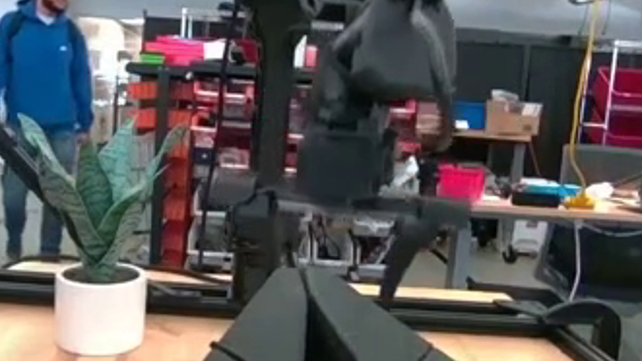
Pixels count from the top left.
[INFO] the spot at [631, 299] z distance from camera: 303 cm
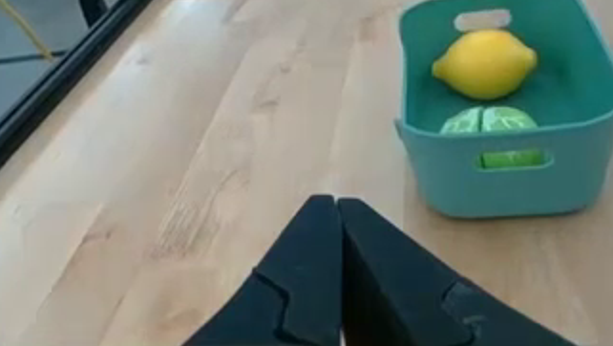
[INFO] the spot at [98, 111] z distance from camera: 49 cm
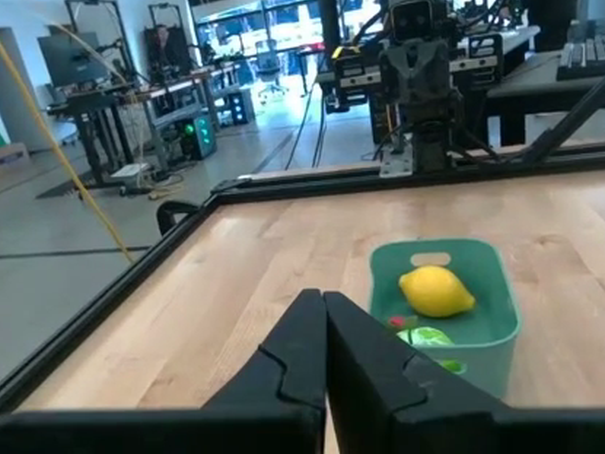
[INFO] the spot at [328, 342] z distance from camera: 9 cm
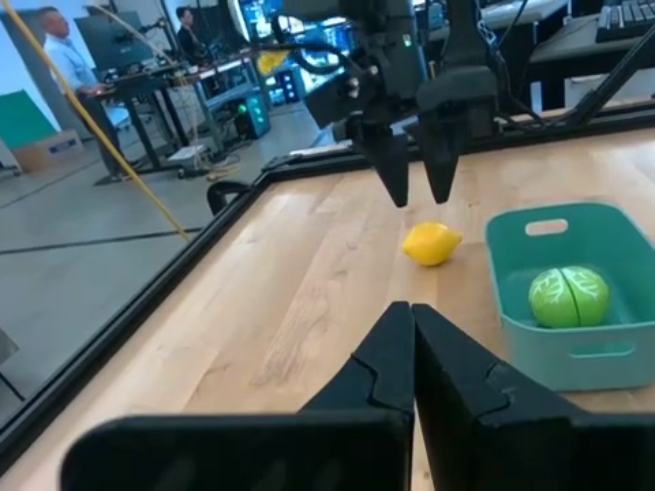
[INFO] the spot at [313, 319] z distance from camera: 40 cm
